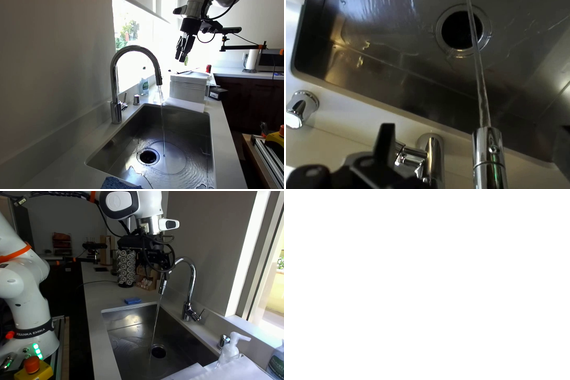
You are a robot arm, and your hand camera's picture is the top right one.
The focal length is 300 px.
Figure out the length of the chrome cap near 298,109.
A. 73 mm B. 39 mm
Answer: A
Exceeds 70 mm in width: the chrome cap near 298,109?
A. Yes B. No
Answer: B
